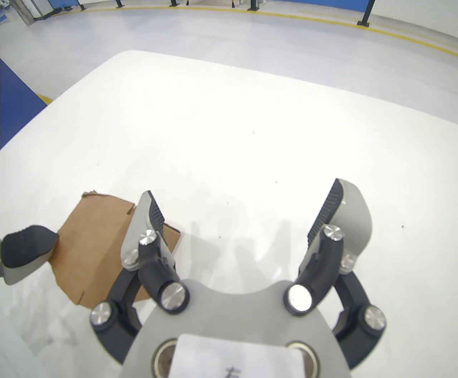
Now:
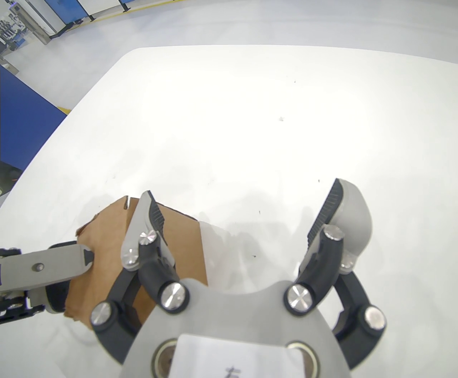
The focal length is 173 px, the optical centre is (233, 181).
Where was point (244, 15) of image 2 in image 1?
[235, 34]
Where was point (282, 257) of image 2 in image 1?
[243, 238]
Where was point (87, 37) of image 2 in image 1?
[75, 26]
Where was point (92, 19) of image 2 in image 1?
[82, 9]
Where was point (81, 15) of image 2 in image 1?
[71, 3]
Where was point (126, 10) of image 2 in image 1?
[119, 6]
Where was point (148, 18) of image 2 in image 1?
[142, 19]
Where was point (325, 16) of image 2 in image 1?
[306, 48]
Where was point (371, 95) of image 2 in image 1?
[323, 122]
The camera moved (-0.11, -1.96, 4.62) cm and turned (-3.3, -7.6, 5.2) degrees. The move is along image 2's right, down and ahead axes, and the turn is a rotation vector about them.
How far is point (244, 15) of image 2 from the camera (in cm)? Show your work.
In image 1: (235, 34)
Lens distortion: too large to triangulate
Estimated depth ≈ 180.4 cm
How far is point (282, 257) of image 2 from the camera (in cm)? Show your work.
In image 1: (243, 238)
Lens distortion: small
Without the rotation = (243, 238) rotated by (3.3, 7.6, -5.2) degrees = (271, 226)
Parallax in y = 226 - 257 = -31 px
Pixels from centre = 226 - 181 = 45 px
Depth = (focal length × move down - pixels from centre × move ahead) / parallax = (173 × (-1.96) - 45 × 4.62) / (-31) = (-339.08 - 207.9) / (-31) = -546.98 / (-31) = 17.6 cm
